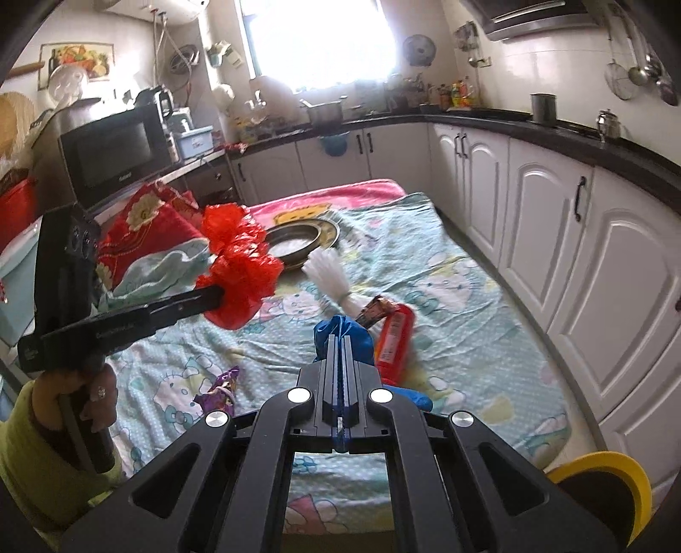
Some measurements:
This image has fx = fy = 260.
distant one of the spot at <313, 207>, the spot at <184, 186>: spot at <184, 186>
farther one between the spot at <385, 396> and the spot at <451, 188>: spot at <451, 188>
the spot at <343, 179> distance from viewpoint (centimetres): 156.5
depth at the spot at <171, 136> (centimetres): 85.7
